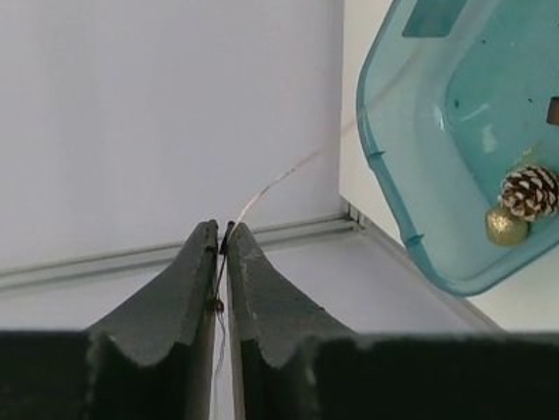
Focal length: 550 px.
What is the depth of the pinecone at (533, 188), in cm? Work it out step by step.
Physical size ≈ 4.5 cm
Opposite edges: (519, 218), (544, 167)
Apparent size = √((544 − 519)² + (218 − 167)²) = 57 px
Distance = focal length × physical size ÷ apparent size = 550 × 4.5 ÷ 57 = 43.4 cm
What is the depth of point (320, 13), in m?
0.773
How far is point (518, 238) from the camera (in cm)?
48.4
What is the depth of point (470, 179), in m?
0.552
